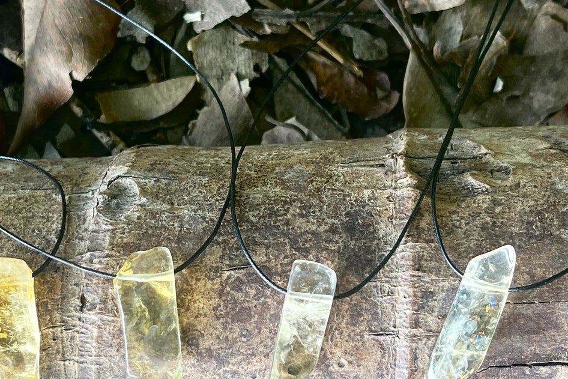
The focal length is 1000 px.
What gripper opening do I need for the reddish brown leaf at x=352, y=87?
1.3 centimeters.

How long is the reddish brown leaf at x=352, y=87 please?
A) 2.9 centimeters
B) 5.9 centimeters
C) 1.4 centimeters
D) 11.8 centimeters
A

What's the depth of the reddish brown leaf at x=352, y=87 in this frame?
A) 138.5 centimeters
B) 29.1 centimeters
C) 302.3 centimeters
D) 63.4 centimeters
B

